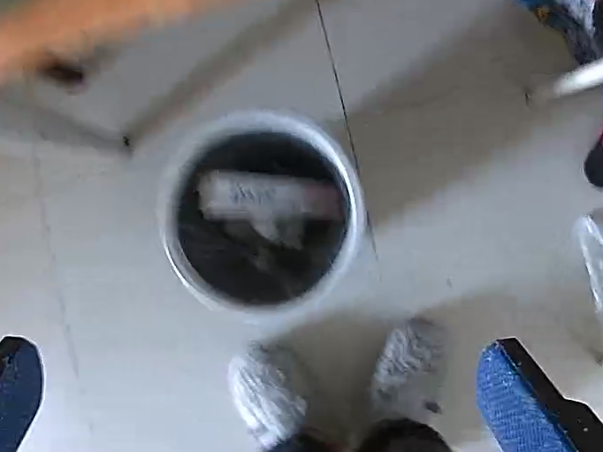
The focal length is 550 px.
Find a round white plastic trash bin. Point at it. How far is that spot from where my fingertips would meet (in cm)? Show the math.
Where the fingertips would meet: pixel (262, 341), depth ~ 12.9 cm
Round white plastic trash bin: pixel (225, 141), depth ~ 69.1 cm
Forward = object depth - fingertip depth = 69.1 - 12.9 = 56.2 cm
Right of the fingertips ~ -4.2 cm
Down from the fingertips ~ -9.9 cm
Total distance = sqrt(forward**2 + right**2 + down**2) = sqrt(56.2**2 + (-4.2)**2 + (-9.9)**2) = 57.2 cm
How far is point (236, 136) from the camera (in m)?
0.686
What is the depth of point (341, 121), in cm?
89.7
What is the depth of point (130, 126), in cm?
97.3
